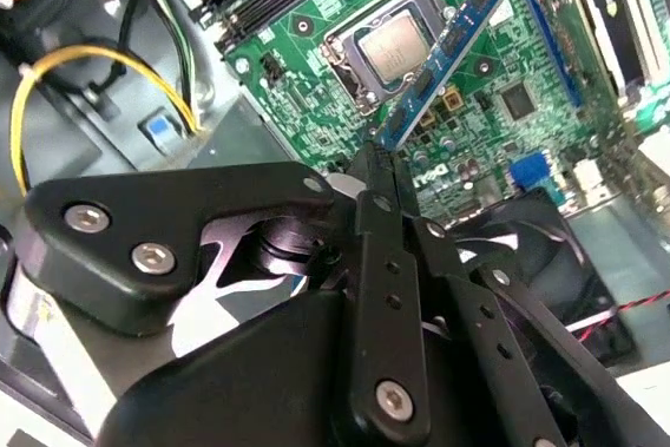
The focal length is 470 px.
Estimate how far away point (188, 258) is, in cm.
7.8
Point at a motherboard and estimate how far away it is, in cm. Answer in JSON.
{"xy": [326, 17], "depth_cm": 25.9}
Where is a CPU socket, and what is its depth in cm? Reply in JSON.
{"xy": [375, 50], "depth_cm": 26.2}
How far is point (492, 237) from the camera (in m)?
0.26
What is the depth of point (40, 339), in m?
0.08
